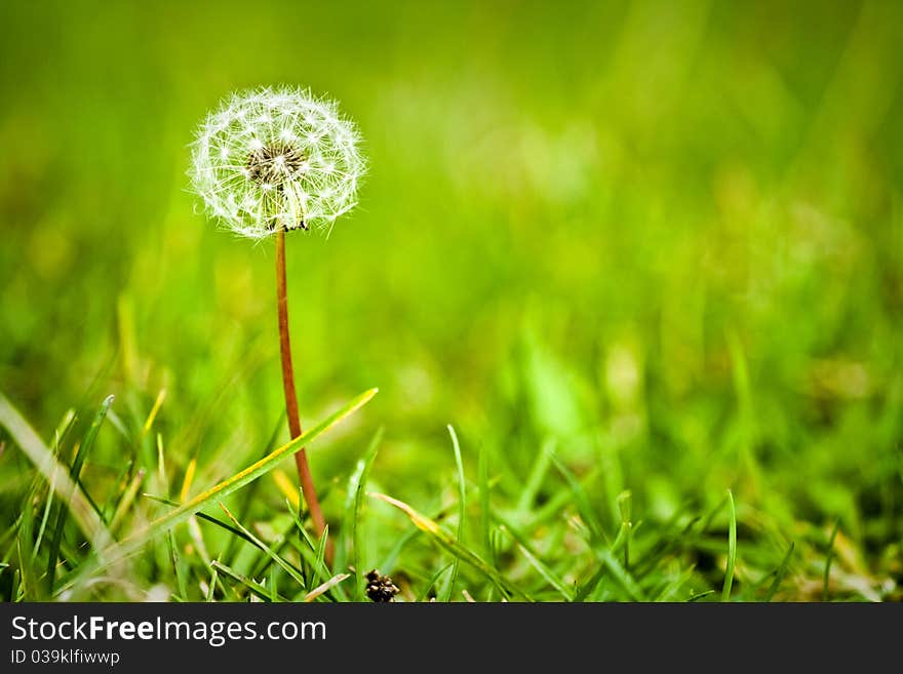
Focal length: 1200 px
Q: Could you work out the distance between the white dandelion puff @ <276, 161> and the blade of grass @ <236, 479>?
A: 7.8 centimetres.
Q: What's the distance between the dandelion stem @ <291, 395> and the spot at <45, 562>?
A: 8.0 centimetres.
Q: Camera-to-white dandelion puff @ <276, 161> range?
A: 27.4 centimetres.
